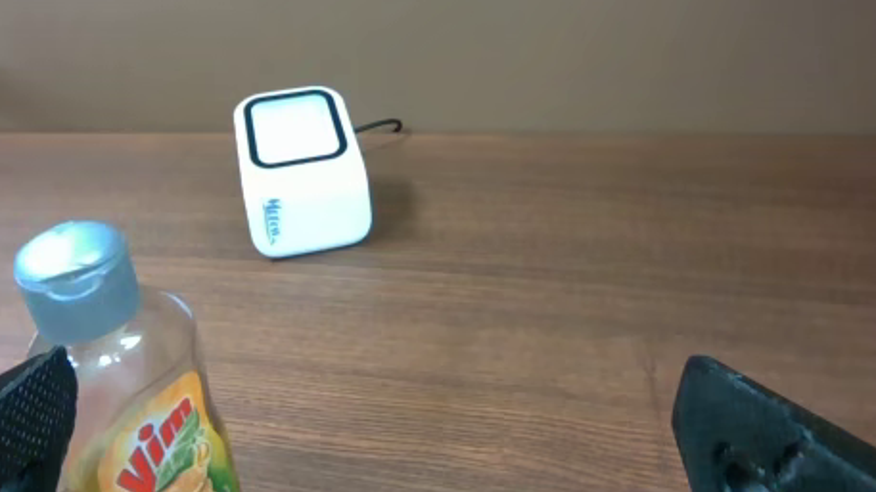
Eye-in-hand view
[request] Need to align with the bottle located at x=148, y=454: what's my horizontal and vertical correction?
a: right: 3 in and down: 4 in
b: left: 3 in and up: 4 in
c: left: 3 in and down: 4 in
d: right: 3 in and up: 4 in
[reply] c
[request] i need the depth for the bottle located at x=148, y=454
a: 7 in
b: 12 in
c: 3 in
d: 5 in
[reply] a
